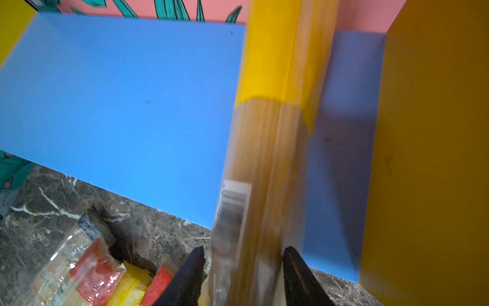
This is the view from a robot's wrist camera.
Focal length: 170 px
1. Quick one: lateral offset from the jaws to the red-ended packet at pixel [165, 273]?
10.9 cm to the left
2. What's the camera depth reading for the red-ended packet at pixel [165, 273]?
about 24.2 cm
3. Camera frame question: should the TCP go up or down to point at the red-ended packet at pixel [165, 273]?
down
